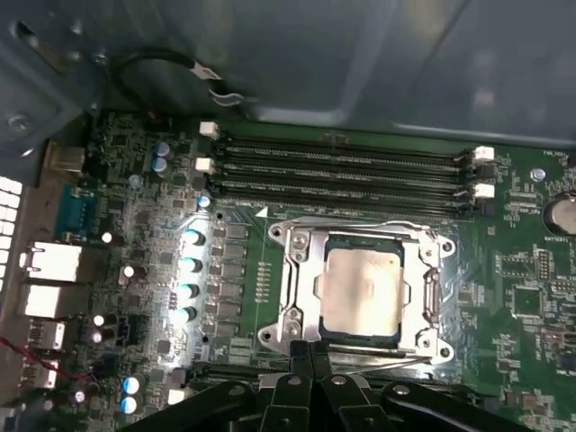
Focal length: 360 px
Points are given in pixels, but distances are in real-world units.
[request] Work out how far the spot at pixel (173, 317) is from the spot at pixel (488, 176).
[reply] 177 millimeters
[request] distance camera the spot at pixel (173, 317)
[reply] 180 millimeters
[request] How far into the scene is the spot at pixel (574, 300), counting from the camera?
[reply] 193 millimeters
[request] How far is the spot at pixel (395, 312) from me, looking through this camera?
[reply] 183 millimeters
